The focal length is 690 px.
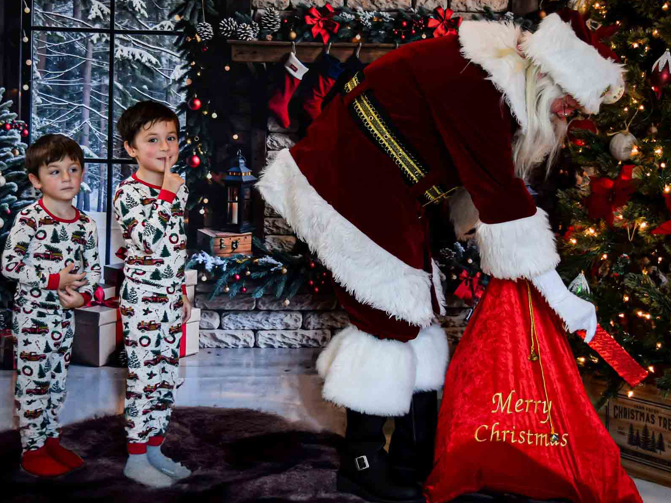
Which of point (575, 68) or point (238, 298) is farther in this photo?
point (238, 298)

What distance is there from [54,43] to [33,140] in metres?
0.61

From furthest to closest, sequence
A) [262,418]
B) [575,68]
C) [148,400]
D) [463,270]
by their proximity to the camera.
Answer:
[463,270], [262,418], [148,400], [575,68]

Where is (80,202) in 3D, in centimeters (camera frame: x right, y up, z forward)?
(-157, 30, 435)

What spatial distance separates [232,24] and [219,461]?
263 centimetres

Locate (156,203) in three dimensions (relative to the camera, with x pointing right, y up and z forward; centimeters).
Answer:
(-56, 15, 218)

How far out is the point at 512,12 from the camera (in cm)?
410

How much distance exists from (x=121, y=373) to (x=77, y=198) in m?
1.37

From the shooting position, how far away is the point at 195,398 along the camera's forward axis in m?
3.12

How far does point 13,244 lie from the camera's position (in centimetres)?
224

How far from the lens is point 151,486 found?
2.14m

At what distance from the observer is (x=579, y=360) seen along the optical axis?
2.33 metres

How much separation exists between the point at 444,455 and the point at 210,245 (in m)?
2.45

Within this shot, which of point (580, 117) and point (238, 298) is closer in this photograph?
point (580, 117)

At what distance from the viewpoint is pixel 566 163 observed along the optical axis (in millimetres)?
4203

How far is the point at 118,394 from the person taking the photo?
10.4 ft

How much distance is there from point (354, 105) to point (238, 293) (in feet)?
7.71

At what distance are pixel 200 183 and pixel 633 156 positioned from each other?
2592 mm

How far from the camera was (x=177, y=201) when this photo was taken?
224 centimetres

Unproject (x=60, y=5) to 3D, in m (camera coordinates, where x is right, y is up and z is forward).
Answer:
(-1.66, 1.49, 4.26)

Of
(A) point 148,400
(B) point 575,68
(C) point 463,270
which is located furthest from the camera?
(C) point 463,270

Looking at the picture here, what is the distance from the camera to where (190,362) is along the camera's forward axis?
3830 millimetres

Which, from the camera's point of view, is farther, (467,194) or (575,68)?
(467,194)
